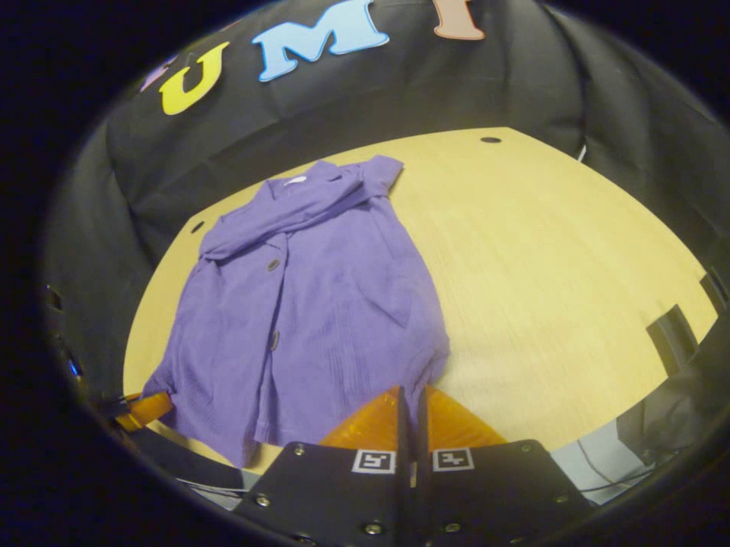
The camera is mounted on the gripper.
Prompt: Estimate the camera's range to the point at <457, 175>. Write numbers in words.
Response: three hundred seventy-four millimetres

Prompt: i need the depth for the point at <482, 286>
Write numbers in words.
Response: two hundred twenty millimetres

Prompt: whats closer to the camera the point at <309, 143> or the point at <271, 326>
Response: the point at <271, 326>

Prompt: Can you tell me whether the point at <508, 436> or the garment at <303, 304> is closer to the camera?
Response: the point at <508, 436>

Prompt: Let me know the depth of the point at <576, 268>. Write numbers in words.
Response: one hundred ninety-three millimetres

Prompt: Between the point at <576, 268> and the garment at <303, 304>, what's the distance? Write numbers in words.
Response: three hundred four millimetres

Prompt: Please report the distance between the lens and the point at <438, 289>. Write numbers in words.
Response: two hundred thirty-three millimetres

